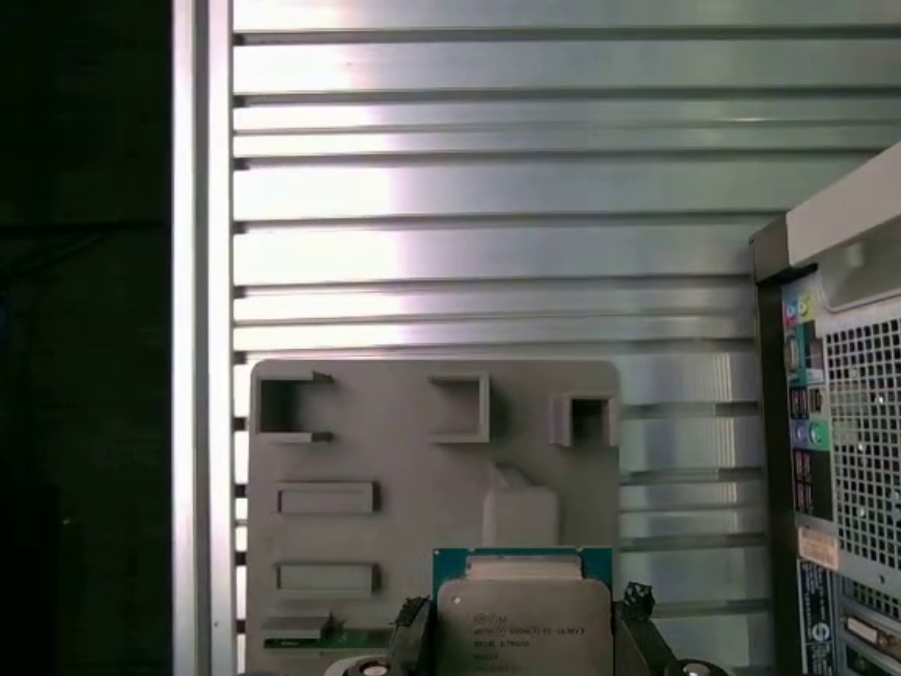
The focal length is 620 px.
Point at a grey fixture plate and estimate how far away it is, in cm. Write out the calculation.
Location: (377, 450)
Edges: (248, 518), (620, 518)
Size in pixels = 620 - 248 = 372 px
Physical size: about 21.9 cm
Depth = focal length * physical size / size in pixels = 620 * 21.9 / 372 = 36.5 cm
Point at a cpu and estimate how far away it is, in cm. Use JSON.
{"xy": [523, 653], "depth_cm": 14.9}
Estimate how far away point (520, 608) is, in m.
0.149
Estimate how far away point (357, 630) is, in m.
0.355
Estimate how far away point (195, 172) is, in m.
0.376
